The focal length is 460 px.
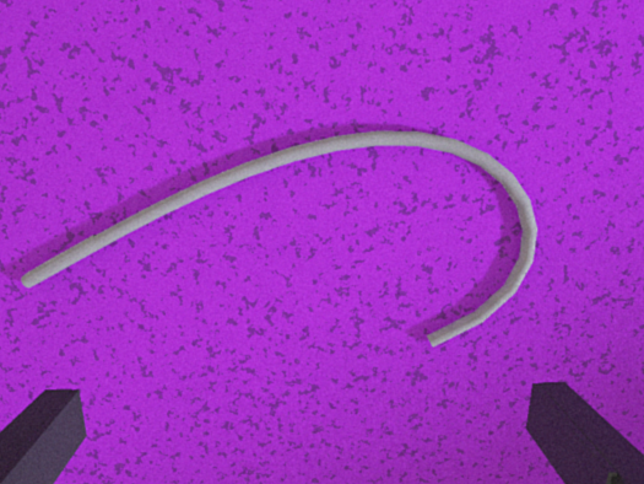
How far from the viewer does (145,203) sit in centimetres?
21.9

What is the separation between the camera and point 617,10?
0.205 meters

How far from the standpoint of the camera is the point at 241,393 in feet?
0.803

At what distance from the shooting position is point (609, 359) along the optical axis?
0.807 feet

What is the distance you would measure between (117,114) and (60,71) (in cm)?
2.9

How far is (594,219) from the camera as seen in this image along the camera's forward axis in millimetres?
227

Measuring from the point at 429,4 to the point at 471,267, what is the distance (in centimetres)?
12.1

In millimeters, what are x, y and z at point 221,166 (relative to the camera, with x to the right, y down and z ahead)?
(-47, -35, 216)

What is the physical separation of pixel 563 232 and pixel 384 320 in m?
0.097

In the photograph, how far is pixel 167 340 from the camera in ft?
0.775

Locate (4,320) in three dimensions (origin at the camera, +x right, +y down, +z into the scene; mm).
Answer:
(-160, 39, 231)

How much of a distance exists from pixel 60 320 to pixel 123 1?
0.153 m

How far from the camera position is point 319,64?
0.206m

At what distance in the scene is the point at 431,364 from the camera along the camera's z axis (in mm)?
244

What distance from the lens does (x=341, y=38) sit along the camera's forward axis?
0.204m

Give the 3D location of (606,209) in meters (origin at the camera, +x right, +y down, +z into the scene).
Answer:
(0.137, -0.016, 0.226)
